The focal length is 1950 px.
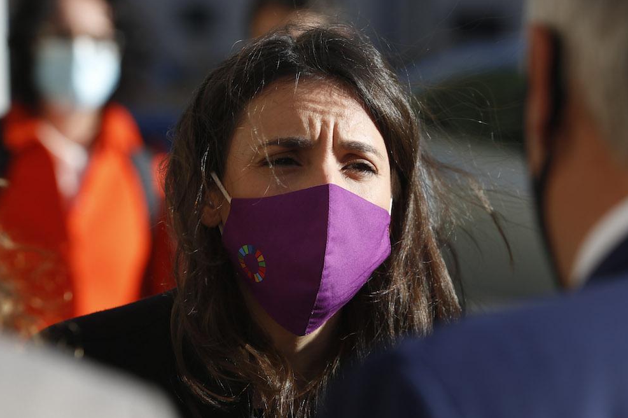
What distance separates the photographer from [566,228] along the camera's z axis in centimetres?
235

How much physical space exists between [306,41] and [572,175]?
2430 mm

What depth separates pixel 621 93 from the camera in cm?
217

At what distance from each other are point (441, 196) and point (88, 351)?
120 cm

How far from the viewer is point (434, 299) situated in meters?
4.69

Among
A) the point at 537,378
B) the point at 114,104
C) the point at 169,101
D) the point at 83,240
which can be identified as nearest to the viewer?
the point at 537,378

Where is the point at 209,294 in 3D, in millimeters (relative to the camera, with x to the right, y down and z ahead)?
(-233, 189, 4333)

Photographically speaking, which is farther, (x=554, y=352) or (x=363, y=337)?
(x=363, y=337)

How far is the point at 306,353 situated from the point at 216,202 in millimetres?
430

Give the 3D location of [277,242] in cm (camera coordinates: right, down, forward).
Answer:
(-8, 7, 426)

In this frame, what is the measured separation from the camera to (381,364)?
6.83ft

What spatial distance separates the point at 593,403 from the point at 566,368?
5 centimetres

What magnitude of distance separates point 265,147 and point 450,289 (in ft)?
2.20

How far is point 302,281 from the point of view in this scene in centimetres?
421

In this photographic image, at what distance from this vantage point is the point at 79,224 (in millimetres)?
6788

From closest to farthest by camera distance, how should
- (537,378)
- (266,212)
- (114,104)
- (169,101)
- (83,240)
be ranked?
1. (537,378)
2. (266,212)
3. (83,240)
4. (114,104)
5. (169,101)

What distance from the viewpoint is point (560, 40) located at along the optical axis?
2.36 m

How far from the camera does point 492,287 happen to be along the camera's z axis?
13175 millimetres

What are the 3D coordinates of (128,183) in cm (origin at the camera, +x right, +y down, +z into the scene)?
(-66, -9, 701)

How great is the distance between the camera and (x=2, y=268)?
2812 millimetres

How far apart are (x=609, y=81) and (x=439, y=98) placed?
3265 millimetres

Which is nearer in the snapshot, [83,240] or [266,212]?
[266,212]

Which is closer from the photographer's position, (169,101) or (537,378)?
(537,378)
